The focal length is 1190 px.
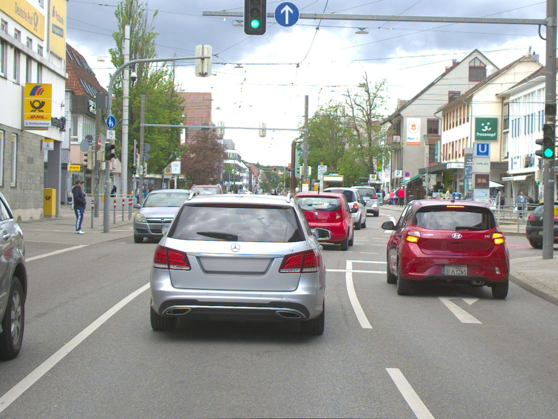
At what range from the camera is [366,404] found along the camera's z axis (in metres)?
8.73

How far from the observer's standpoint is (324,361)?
1087cm

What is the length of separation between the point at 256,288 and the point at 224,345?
0.74 meters

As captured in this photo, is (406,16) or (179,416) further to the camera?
(406,16)

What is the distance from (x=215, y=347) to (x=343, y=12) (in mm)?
17109

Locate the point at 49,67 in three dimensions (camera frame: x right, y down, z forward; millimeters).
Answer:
(-9165, -5624, 47695)

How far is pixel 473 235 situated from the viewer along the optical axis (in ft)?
57.6

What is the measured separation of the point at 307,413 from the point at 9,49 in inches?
1336

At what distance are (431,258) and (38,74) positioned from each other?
3160cm

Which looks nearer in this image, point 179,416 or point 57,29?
point 179,416

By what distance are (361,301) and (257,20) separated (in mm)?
11706

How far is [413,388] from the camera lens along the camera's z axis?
955 cm

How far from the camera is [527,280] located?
2114cm

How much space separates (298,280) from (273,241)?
443 mm

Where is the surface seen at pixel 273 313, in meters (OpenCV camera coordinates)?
(-0.05, 0.97, 11.35)

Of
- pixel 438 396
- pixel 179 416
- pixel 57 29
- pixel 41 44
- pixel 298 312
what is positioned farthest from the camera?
pixel 57 29

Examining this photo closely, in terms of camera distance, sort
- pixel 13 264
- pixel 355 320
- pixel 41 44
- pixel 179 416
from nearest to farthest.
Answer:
pixel 179 416, pixel 13 264, pixel 355 320, pixel 41 44

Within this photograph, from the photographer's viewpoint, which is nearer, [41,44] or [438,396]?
[438,396]

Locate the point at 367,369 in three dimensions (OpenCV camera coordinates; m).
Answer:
(0.78, 1.40, 10.48)

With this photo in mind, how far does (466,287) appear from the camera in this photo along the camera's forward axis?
17669 mm

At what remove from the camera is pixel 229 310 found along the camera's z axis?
37.1 feet

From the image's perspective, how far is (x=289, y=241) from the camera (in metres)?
11.5

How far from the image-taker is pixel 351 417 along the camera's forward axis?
8.23 meters
